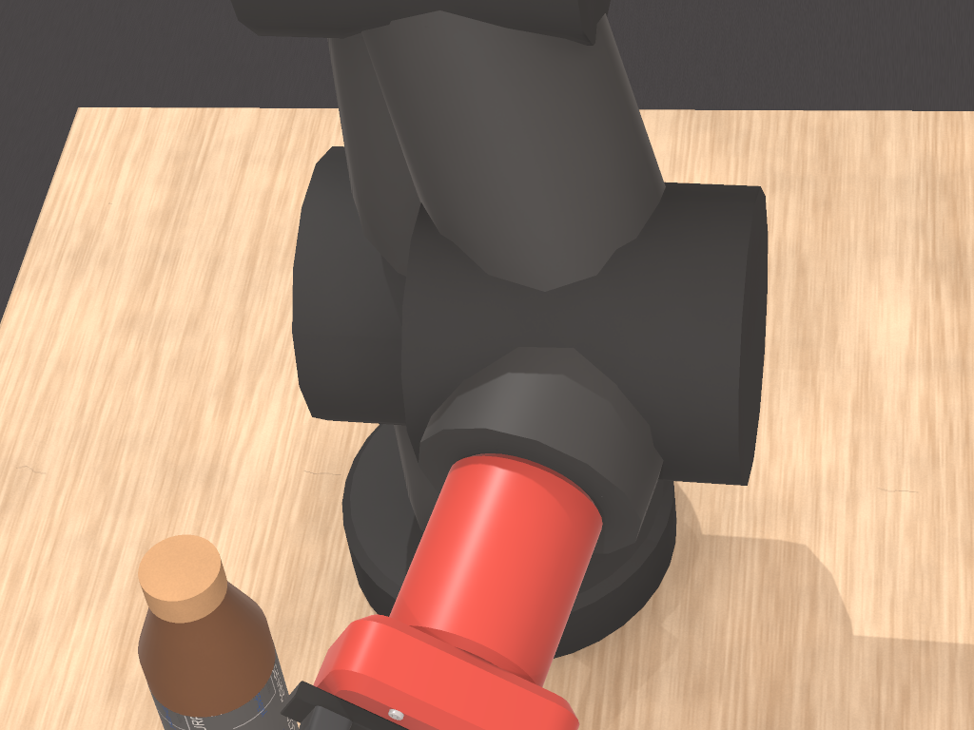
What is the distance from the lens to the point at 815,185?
114.7 cm

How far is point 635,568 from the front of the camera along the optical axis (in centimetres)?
96.1

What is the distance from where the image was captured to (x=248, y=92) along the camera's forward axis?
218.1cm

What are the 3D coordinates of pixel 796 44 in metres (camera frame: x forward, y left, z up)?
(2.145, -0.283, 0.293)

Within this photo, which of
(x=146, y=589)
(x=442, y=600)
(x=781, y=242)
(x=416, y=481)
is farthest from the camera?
(x=781, y=242)

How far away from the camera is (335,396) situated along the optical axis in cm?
88.7

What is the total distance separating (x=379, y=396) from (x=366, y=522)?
0.12 meters

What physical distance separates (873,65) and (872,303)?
1.07m

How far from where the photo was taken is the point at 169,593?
2.735 feet

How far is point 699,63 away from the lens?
2.14 m

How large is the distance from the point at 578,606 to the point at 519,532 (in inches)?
7.03

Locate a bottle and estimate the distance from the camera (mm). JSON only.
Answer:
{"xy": [206, 643], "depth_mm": 849}

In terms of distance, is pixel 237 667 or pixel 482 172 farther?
pixel 237 667

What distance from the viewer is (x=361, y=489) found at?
1.00 metres

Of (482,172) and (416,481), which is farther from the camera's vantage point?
(416,481)

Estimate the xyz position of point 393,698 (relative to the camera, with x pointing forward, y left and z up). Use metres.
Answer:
(0.748, 0.030, -0.106)

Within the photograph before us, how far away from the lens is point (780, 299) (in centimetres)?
109.8

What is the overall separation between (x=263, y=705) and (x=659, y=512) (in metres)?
0.20
